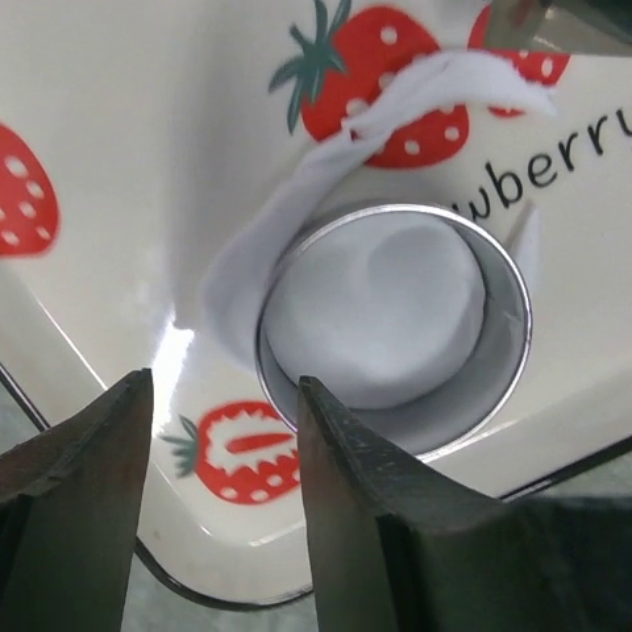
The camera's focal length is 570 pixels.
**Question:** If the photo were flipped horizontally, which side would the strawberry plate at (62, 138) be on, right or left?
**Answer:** right

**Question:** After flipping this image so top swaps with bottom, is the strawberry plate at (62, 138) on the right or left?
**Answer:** left

